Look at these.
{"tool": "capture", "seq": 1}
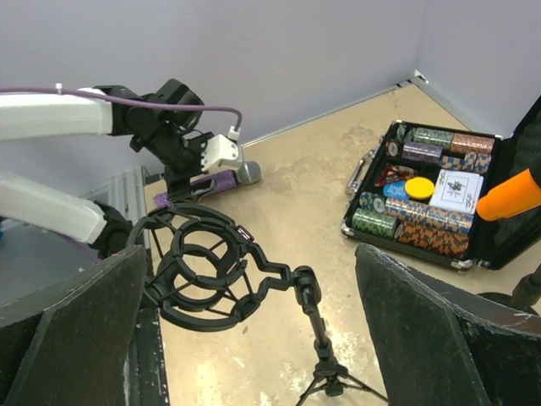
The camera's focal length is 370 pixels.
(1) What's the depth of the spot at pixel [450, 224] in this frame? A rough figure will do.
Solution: 60 centimeters
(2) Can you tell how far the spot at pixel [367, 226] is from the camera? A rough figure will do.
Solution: 63 centimeters
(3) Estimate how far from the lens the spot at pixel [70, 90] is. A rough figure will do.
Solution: 48 centimeters
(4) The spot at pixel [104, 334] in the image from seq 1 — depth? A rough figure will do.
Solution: 10 centimeters
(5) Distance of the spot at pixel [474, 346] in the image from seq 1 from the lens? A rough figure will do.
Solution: 8 centimeters
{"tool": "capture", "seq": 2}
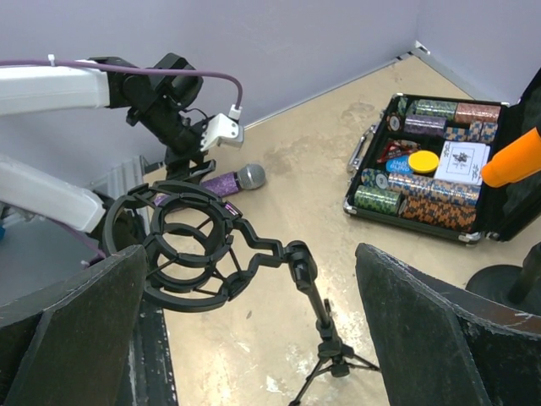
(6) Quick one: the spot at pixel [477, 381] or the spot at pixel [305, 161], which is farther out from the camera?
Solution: the spot at pixel [305, 161]
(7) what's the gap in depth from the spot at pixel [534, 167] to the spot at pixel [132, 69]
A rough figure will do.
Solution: 19 centimeters
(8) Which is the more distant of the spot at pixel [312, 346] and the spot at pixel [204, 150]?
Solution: the spot at pixel [204, 150]
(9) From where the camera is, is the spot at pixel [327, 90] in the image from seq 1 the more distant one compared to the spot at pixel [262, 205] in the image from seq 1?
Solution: yes
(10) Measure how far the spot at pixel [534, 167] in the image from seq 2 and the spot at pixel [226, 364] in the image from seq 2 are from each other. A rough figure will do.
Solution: 46 centimeters
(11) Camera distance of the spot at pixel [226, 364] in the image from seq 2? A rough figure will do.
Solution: 55 centimeters
